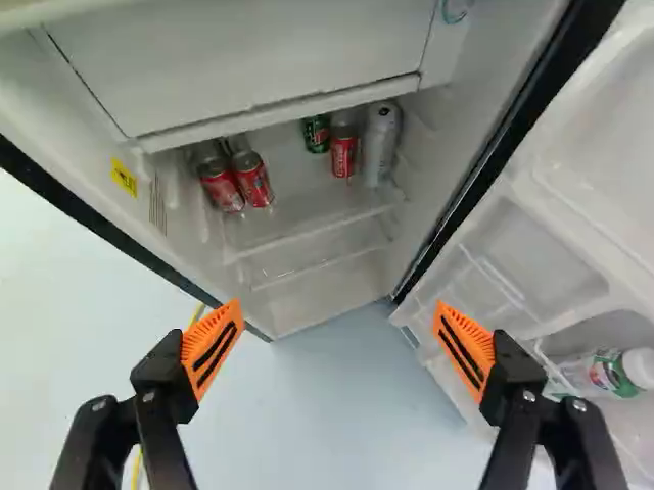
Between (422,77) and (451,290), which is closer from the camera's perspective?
(422,77)

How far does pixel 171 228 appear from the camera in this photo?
289 millimetres

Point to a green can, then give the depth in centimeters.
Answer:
(317, 134), 53.6 centimeters

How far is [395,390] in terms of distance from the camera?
0.69m

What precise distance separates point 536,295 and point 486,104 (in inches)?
8.96

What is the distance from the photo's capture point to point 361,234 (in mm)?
689

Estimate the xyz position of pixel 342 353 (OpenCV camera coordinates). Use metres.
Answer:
(0.017, 0.298, 0.733)

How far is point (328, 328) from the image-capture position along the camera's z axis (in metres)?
0.77

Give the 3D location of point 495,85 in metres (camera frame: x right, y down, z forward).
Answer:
(0.171, -0.184, 0.260)

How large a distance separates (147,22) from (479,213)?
1.171ft

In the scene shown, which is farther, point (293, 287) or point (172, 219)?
point (293, 287)

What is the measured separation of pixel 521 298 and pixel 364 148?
35.5 centimetres

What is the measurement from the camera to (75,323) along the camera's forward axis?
782mm

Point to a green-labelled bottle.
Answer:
[615, 373]

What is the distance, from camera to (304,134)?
53.7 centimetres

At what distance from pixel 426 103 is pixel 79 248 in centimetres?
127.0

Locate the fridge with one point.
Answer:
(313, 278)

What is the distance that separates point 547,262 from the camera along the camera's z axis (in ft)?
0.84

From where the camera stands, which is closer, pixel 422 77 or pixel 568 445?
pixel 568 445

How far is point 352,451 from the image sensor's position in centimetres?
62.2
